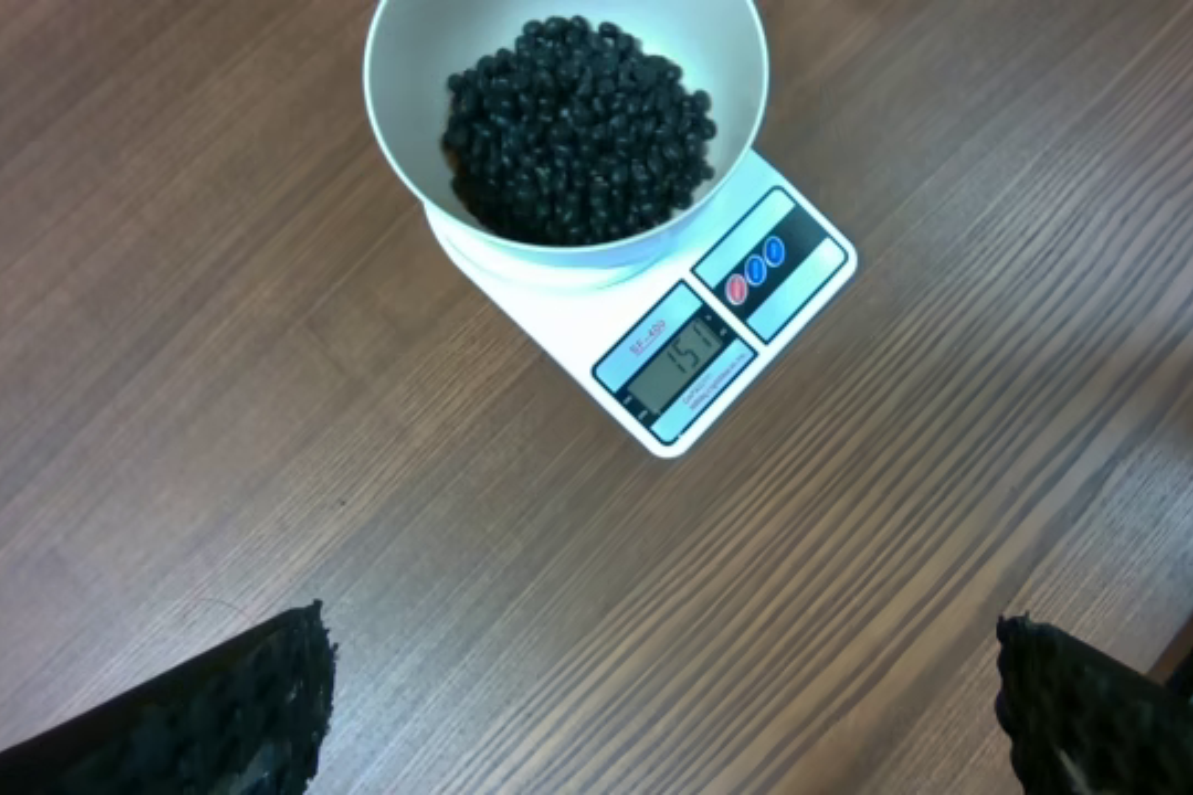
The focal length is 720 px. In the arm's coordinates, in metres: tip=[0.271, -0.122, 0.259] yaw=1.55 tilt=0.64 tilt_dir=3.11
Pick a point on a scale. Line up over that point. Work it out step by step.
Scale: at (666, 330)
Where the gripper would land: (673, 561)
Gap right in the image ≈ -0.005 m
Gap up in the image ≈ 0.114 m
Image right, in the arm's axes = (cos(yaw), sin(yaw)) = (cos(1.55), sin(1.55)) = (0.021, 1.000)
Image up, in the arm's axes = (-sin(yaw), cos(yaw)) = (-1.000, 0.021)
Move = gap right × image right + gap up × image up = -0.005 × (0.021, 1.000) + 0.114 × (-1.000, 0.021) = (-0.114, -0.003) m
New position = tip + move = (0.271, -0.122) + (-0.114, -0.003) = (0.157, -0.125) m
Length of the move = √((-0.114)² + (-0.003)²) = 0.114 m
Lined up before the move (within 0.02 m)? 0.114 ≥ 0.02, so no
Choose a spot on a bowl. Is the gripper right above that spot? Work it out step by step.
Bowl: at (429, 34)
Where the gripper would land: (673, 561)
Gap right in the image ≈ -0.113 m
Gap up in the image ≈ 0.234 m
Image right, in the arm's axes = (cos(yaw), sin(yaw)) = (cos(1.55), sin(1.55)) = (0.021, 1.000)
Image up, in the arm's axes = (-sin(yaw), cos(yaw)) = (-1.000, 0.021)
Move = gap right × image right + gap up × image up = -0.113 × (0.021, 1.000) + 0.234 × (-1.000, 0.021) = (-0.236, -0.108) m
New position = tip + move = (0.271, -0.122) + (-0.236, -0.108) = (0.035, -0.230) m
Length of the move = √((-0.236)² + (-0.108)²) = 0.260 m
Lined up (within 0.02 m)? 0.260 ≥ 0.02, so no
